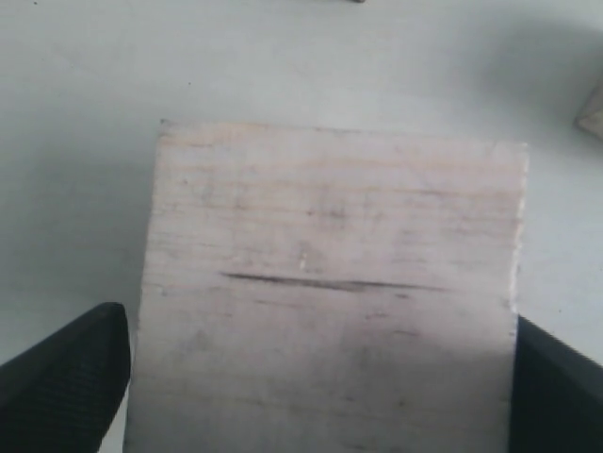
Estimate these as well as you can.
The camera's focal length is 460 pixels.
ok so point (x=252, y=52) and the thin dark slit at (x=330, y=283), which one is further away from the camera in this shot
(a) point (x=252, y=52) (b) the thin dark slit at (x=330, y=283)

(a)

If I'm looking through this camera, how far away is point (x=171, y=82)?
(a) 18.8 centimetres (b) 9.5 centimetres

(a)

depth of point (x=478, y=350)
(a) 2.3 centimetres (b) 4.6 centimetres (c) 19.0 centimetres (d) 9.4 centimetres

(d)

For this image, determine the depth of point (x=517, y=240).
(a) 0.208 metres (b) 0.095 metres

(b)

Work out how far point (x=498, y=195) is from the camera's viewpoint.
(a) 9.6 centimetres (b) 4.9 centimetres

(a)

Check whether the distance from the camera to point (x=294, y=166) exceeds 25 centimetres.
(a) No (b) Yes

(a)

